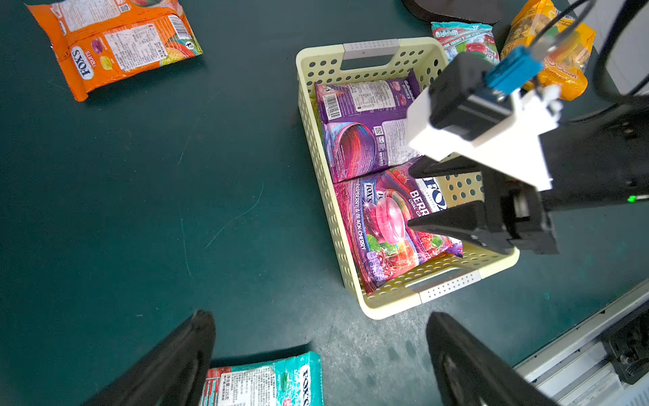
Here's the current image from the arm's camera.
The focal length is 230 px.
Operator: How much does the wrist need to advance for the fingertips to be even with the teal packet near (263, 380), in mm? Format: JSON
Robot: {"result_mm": 75}
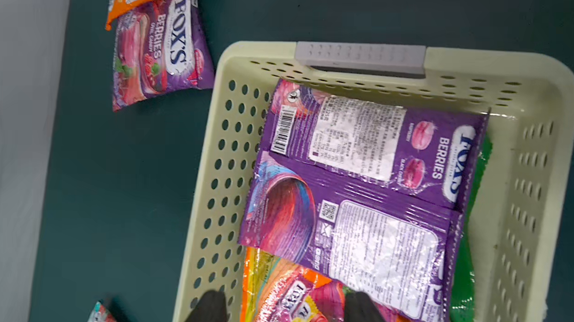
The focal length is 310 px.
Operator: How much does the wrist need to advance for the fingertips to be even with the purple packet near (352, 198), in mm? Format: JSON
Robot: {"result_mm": 109}
